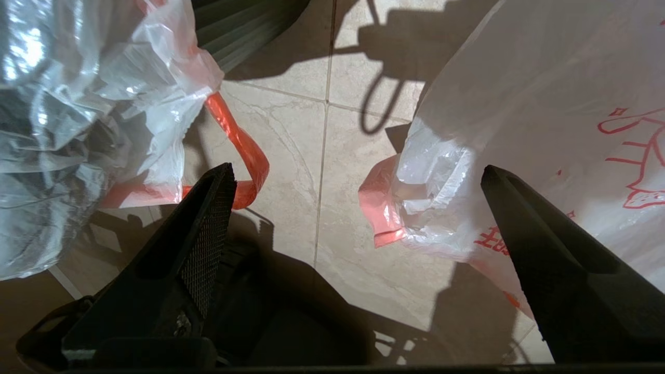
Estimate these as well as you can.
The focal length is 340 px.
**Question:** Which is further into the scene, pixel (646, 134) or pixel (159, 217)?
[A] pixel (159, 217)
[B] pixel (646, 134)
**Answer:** [A]

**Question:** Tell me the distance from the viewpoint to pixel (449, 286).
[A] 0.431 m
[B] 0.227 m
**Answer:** [A]

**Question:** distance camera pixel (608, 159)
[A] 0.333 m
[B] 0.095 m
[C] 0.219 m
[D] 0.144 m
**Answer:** [C]

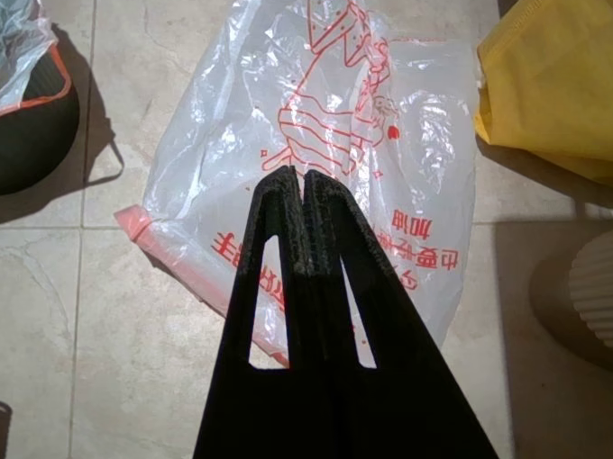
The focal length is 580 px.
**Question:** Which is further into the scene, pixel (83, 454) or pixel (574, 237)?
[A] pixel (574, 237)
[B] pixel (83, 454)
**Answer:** [A]

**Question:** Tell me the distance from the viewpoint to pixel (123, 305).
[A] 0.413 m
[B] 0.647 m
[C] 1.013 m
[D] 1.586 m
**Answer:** [B]

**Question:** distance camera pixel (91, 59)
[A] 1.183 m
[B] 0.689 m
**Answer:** [B]

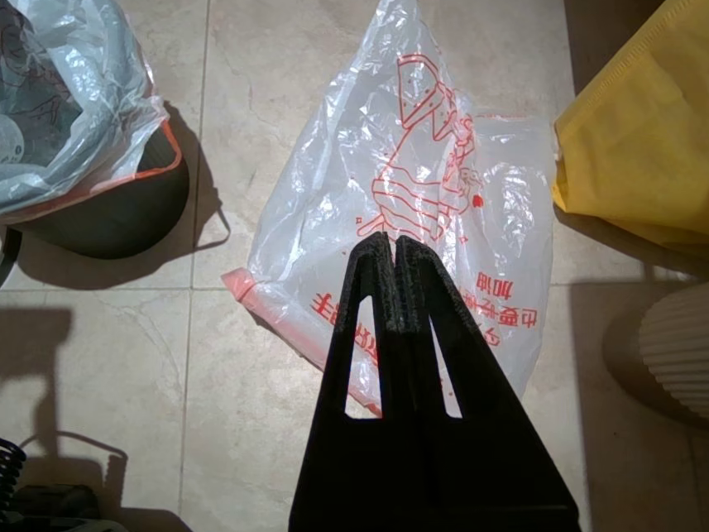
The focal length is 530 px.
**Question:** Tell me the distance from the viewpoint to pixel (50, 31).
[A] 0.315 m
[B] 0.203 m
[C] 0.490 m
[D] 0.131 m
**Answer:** [C]

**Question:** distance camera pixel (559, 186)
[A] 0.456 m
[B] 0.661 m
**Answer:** [B]

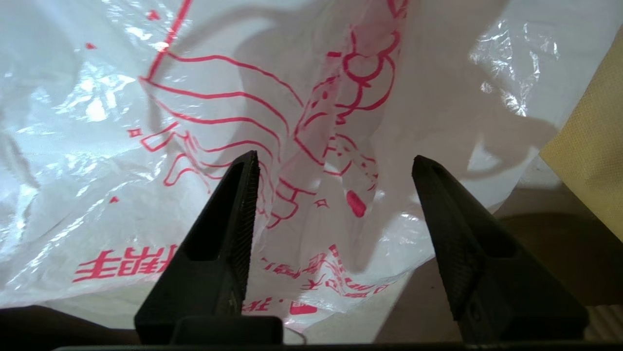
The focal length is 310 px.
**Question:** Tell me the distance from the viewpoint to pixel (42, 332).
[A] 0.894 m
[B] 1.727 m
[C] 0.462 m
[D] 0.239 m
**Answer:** [C]

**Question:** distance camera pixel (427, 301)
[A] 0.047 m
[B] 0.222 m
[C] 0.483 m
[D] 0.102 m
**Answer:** [C]

